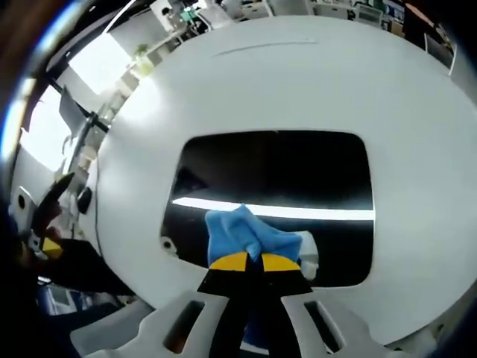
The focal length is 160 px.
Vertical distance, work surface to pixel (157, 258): 0.000 m
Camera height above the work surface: 0.148 m
